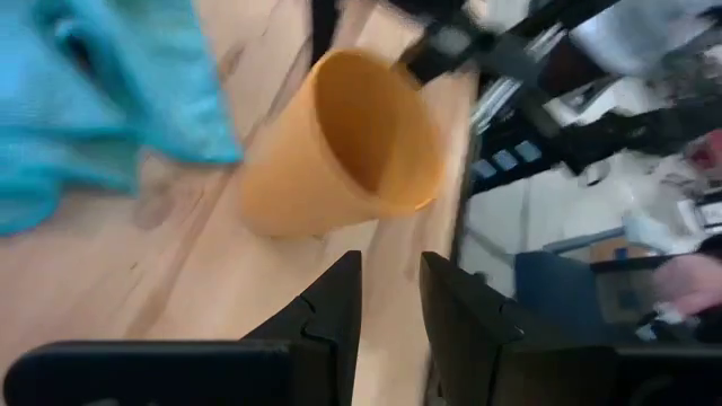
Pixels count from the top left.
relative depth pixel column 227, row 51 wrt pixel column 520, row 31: -204 millimeters
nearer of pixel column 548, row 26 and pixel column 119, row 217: pixel column 119, row 217
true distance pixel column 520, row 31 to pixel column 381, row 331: 433 millimeters
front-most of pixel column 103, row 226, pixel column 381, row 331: pixel column 103, row 226
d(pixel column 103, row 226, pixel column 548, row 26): 526 millimeters
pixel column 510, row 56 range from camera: 176 millimeters
